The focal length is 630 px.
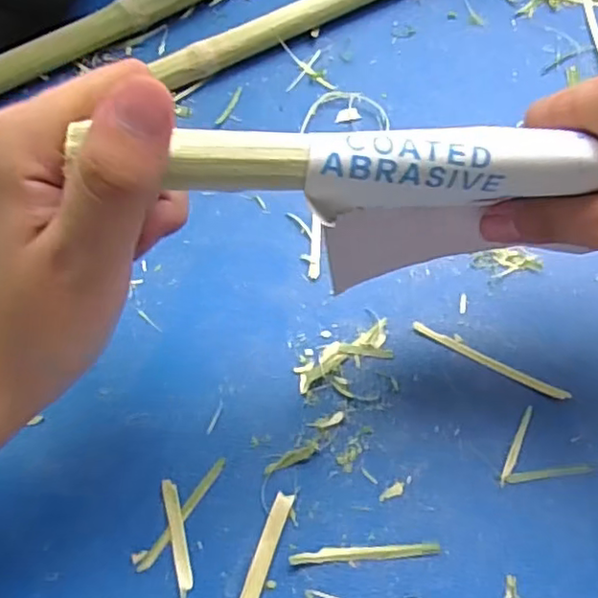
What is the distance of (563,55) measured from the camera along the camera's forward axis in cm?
40.8

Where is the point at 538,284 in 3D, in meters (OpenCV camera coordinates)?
(0.127, -0.008, 0.328)

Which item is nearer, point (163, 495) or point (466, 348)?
point (163, 495)

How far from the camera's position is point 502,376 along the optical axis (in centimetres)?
30.2

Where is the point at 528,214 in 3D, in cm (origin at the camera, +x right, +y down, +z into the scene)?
(9.3, -3.4, 24.9)

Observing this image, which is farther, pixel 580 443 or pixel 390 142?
pixel 580 443

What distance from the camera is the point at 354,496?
0.281 metres

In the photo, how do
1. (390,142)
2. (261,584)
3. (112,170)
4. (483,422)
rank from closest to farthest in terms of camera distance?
1. (112,170)
2. (390,142)
3. (261,584)
4. (483,422)

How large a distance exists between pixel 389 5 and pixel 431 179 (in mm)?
277

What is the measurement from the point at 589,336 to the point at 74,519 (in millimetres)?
259

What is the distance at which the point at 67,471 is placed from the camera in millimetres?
288

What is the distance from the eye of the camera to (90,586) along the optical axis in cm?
26.8

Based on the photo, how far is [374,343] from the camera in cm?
31.5

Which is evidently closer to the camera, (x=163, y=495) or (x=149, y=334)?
(x=163, y=495)

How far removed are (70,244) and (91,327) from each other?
0.113ft

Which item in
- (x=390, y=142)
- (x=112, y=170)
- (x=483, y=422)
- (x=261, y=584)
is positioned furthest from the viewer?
(x=483, y=422)

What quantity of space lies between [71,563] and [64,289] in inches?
5.52

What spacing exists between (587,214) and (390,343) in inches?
4.62

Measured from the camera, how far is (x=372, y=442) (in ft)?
0.957

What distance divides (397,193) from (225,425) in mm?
138

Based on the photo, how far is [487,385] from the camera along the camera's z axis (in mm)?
301

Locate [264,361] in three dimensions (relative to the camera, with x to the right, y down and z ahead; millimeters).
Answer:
(-17, 31, 313)

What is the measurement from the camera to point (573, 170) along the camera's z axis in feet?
0.725
